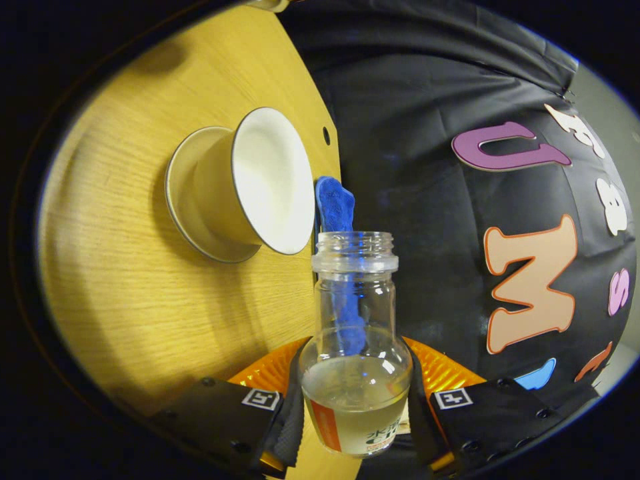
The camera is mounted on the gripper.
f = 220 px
Given pixel (385,173) and pixel (356,263), return the one closer to the camera. Pixel (356,263)
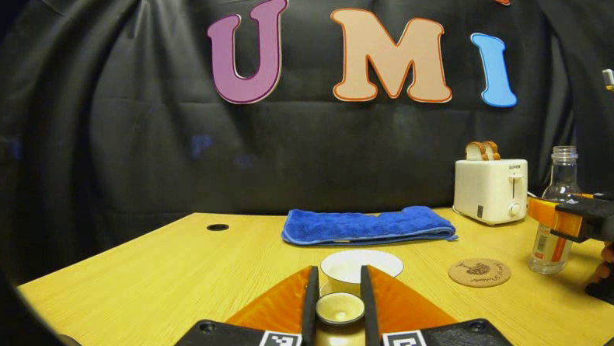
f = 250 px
Given pixel (191,286) and pixel (385,132), return the one closer to the camera. Pixel (191,286)
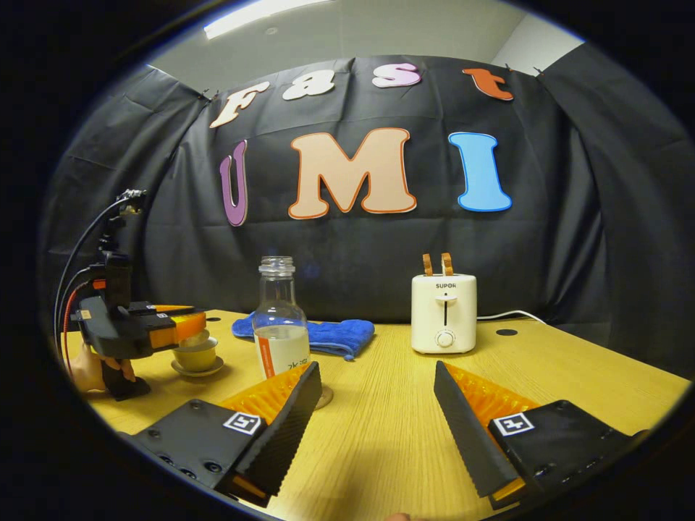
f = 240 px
Given pixel (507,121) and the white toaster at (443,312), return the one closer to the camera. The white toaster at (443,312)
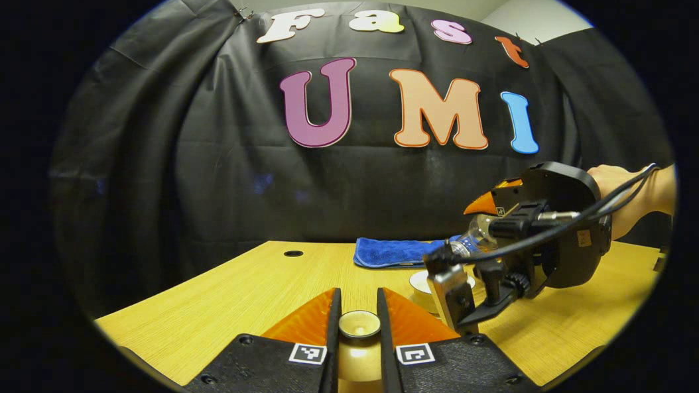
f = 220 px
Given the folded blue cloth at (393,252) and pixel (312,136), return the one closer to the camera. The folded blue cloth at (393,252)
